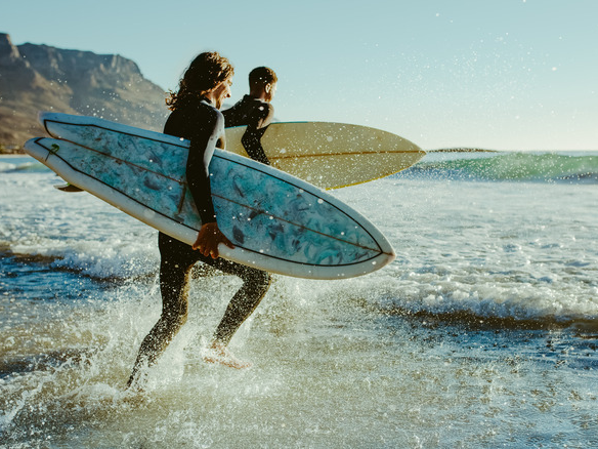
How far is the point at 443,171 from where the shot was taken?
2071 cm

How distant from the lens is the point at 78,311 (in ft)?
14.2

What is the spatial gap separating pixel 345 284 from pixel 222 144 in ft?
8.76

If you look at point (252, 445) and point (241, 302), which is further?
point (241, 302)

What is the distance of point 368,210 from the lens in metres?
9.48

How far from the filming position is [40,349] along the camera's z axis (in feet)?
11.2

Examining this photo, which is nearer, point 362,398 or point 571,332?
point 362,398

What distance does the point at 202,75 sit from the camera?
2468mm

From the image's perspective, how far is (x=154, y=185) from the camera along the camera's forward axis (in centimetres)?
270

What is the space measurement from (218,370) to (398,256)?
3.55 m

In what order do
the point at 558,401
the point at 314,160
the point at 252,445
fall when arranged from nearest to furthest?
1. the point at 252,445
2. the point at 558,401
3. the point at 314,160

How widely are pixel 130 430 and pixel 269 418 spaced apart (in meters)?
0.61

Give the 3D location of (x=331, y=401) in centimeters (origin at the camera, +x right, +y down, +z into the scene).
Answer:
(16, 86, 264)

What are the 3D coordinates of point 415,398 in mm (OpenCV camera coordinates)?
(567, 849, 2681)

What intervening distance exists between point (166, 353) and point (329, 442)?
113 centimetres

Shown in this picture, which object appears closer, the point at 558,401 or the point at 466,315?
the point at 558,401

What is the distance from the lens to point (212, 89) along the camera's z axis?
2.51 m

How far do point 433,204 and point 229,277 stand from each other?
6449 millimetres

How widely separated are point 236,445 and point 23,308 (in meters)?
2.95

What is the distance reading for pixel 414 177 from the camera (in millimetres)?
19938

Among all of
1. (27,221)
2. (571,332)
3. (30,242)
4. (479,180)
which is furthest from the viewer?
(479,180)

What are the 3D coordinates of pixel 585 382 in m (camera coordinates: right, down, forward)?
(1.47, 0.82, 2.87)

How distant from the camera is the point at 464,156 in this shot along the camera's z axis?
2288cm
